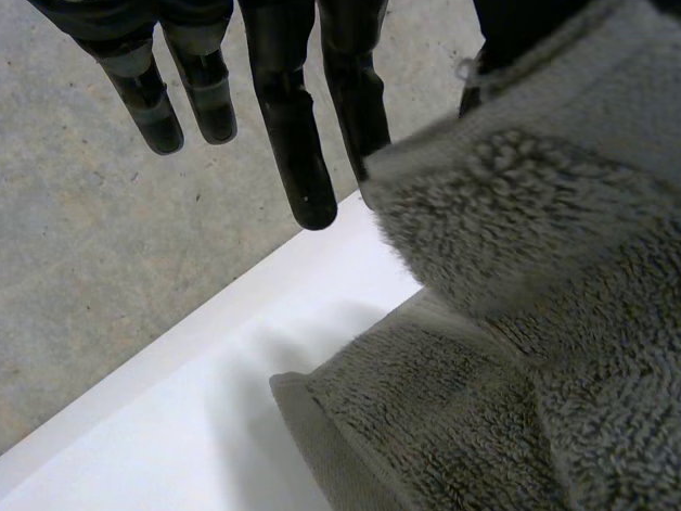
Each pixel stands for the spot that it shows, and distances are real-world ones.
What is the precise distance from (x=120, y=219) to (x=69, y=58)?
160 mm

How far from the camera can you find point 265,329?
34.7cm

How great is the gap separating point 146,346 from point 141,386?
0.083 meters

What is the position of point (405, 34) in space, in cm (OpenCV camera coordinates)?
(8.7, -29.9, 57.5)

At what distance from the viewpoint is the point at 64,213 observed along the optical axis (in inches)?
16.39

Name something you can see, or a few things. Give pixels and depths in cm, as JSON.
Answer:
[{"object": "concrete floor", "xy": [94, 246], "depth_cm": 42.9}]

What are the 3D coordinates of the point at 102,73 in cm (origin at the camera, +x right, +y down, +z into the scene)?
(-23.6, -18.1, 42.3)

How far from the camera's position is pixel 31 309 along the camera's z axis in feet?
1.341

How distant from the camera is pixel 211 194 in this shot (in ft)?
1.561

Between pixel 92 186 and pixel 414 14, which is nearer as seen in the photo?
pixel 92 186

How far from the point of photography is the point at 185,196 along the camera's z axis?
0.464 m

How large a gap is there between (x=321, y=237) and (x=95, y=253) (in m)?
0.230

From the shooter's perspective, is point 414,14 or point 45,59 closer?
point 45,59

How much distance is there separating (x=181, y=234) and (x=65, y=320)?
140 millimetres

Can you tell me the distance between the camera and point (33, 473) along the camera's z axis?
1.121 feet

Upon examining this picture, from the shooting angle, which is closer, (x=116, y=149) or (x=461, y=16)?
(x=116, y=149)

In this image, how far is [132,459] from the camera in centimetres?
28.8

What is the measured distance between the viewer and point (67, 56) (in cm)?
41.0
